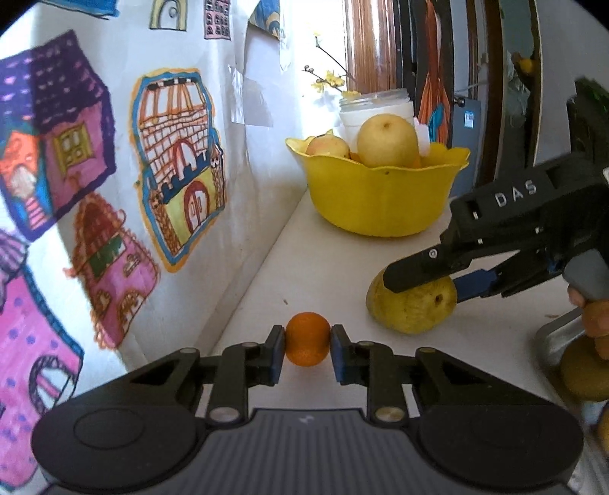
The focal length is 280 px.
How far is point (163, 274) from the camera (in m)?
0.130
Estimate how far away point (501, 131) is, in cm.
157.1
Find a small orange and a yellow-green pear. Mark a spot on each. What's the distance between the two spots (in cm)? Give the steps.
Small orange: at (307, 344), depth ≈ 13.7 cm
Yellow-green pear: at (411, 308), depth ≈ 16.5 cm
Difference in the image plane ≈ 6.6 cm
Depth difference = 16.5 - 13.7 = 2.8 cm
Distance = sqrt(difference in the image plane^2 + depth difference^2) = sqrt(6.6^2 + 2.8^2) = 7.2 cm
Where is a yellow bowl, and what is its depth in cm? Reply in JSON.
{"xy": [380, 198], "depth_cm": 25.6}
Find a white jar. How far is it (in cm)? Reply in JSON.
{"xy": [376, 106], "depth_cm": 23.8}
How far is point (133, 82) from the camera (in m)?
0.087
